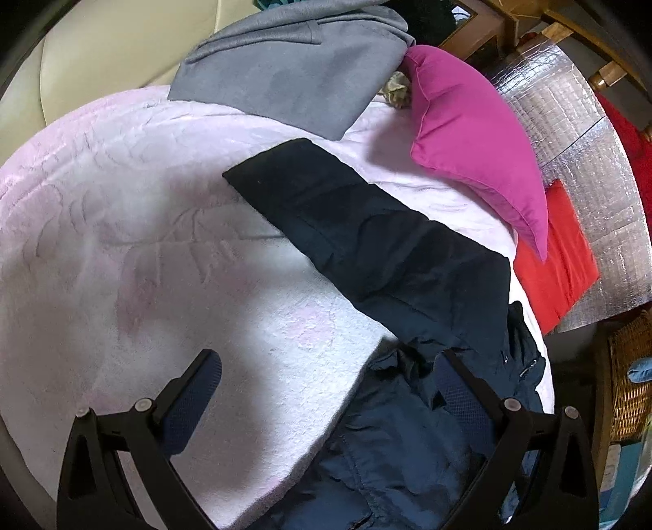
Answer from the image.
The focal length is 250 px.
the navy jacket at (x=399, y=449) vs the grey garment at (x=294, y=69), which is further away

grey garment

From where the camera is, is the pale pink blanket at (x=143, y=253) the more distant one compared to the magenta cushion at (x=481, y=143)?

no

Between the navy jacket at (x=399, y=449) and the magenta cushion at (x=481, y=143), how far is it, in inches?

12.9

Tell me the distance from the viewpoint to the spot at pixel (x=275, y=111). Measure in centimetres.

25.1

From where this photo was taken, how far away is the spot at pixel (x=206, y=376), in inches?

3.5

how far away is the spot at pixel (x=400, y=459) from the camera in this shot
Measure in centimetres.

16.0

